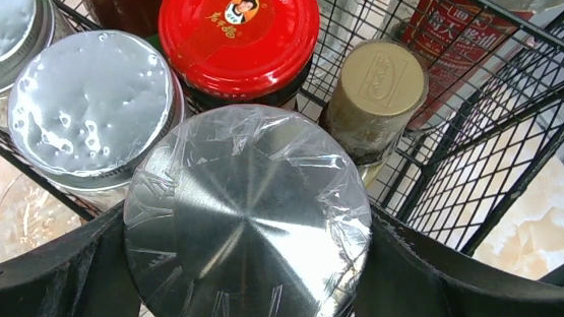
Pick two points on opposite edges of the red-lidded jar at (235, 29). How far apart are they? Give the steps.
True size ~ 6.3 cm
Edges: (159, 33), (318, 26)
Size in pixels = sqrt((318 - 159)**2 + (33 - 26)**2) = 159 px
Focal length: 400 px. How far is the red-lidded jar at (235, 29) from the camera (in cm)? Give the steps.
Depth = focal length * true size / size in pixels = 400 * 6.3 / 159 = 15.8 cm
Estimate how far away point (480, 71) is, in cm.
17.3
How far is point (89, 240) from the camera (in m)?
0.082
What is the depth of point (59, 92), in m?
0.123
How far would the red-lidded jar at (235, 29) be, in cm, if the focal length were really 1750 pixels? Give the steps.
Depth = focal length * true size / size in pixels = 1750 * 6.3 / 159 = 69.3 cm
